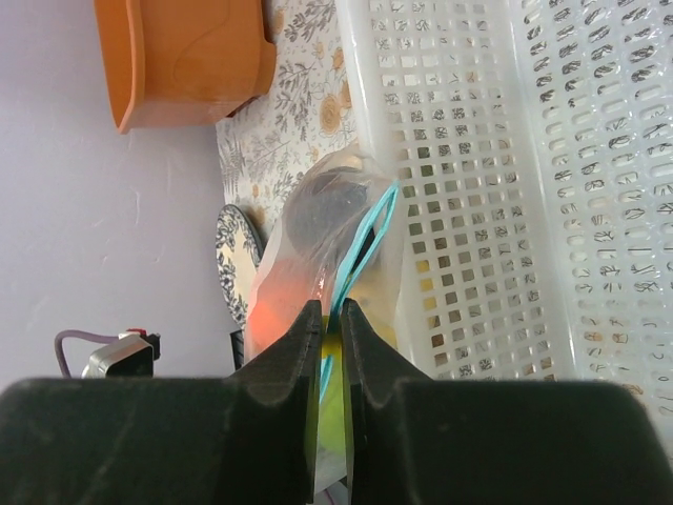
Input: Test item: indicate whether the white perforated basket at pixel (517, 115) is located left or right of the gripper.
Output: The answer is right.
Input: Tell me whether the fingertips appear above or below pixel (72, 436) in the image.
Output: In the image, the fingertips are above pixel (72, 436).
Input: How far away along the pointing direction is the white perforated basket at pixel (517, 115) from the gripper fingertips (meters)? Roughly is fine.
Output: 0.15 m forward.
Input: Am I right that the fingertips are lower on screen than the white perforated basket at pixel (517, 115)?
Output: Yes.
